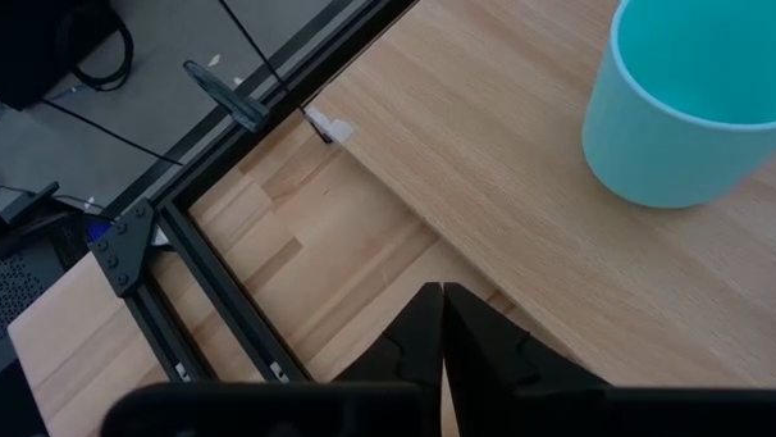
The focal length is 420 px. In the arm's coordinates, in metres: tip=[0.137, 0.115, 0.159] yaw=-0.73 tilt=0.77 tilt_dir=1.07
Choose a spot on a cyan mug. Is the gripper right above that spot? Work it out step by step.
Cyan mug: at (711, 49)
Spot straight below the gripper: (474, 358)
Error right in the picture ≈ 0.126 m
Error up in the picture ≈ 0.134 m
Picture right, in the arm's axes = (cos(yaw), sin(yaw)) = (cos(-0.73), sin(-0.73)) = (0.745, -0.667)
Picture up, in the arm's axes = (-sin(yaw), cos(yaw)) = (0.667, 0.745)
Move = error right × picture right + error up × picture up = 0.126 × (0.745, -0.667) + 0.134 × (0.667, 0.745) = (0.183, 0.016) m
New position = tip + move = (0.137, 0.115) + (0.183, 0.016) = (0.320, 0.131) m
Length of the move = √(0.183² + 0.016²) = 0.184 m
Lined up (within 0.02 m)? 0.184 ≥ 0.02, so no
